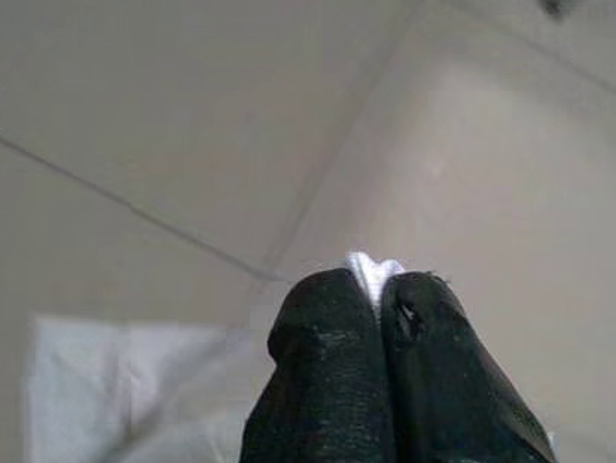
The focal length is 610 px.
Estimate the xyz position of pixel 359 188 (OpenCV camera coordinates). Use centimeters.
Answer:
(7.5, -6.1, 87.5)

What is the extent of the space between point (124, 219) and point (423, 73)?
513 mm

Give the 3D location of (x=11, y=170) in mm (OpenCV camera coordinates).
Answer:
(-399, -81, 822)

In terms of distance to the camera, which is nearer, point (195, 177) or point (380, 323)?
point (380, 323)

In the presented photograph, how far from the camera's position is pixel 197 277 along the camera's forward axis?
0.796 metres

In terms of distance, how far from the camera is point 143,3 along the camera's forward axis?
35.99 inches

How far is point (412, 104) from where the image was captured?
36.99 inches

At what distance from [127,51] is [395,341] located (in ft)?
2.950

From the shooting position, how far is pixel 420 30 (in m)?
0.994

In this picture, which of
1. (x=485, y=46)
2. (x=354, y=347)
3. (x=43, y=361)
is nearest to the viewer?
(x=354, y=347)

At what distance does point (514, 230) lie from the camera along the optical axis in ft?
2.928

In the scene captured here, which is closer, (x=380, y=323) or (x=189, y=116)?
(x=380, y=323)

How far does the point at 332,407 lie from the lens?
0.198 ft

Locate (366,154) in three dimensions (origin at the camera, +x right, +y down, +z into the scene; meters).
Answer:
(0.088, -0.113, 0.896)

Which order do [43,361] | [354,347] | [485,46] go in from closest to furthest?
[354,347]
[43,361]
[485,46]

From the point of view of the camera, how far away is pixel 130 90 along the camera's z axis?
86.9 cm

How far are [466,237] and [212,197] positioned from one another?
1.215 ft

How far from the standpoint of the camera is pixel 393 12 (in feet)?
3.268

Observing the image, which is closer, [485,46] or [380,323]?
[380,323]

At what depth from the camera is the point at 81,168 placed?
829 millimetres

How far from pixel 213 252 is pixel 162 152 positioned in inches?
6.35

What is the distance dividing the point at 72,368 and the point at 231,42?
0.517 meters

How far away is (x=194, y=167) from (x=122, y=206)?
0.361 feet
